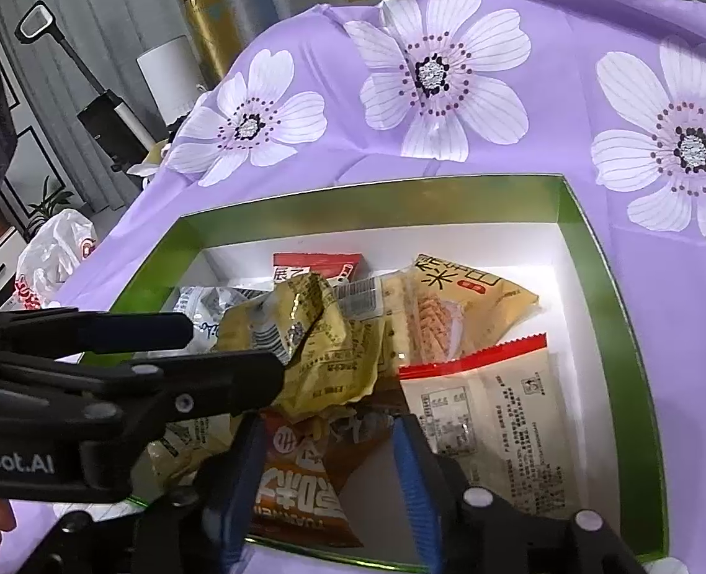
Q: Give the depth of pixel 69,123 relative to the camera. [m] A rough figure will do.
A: 1.44 m
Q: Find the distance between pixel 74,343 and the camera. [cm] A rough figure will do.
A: 13 cm
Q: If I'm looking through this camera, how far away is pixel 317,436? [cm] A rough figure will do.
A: 14 cm
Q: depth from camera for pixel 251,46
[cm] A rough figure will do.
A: 51 cm
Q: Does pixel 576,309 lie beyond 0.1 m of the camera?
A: yes
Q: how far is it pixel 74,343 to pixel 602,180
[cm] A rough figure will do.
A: 42 cm
